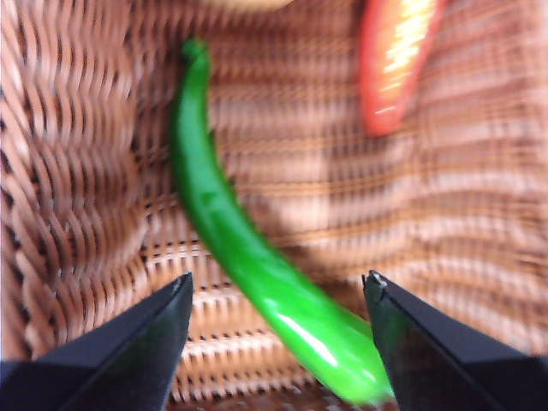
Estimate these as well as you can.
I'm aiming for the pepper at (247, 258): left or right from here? left
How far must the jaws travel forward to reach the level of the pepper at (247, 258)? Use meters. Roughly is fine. 0.02
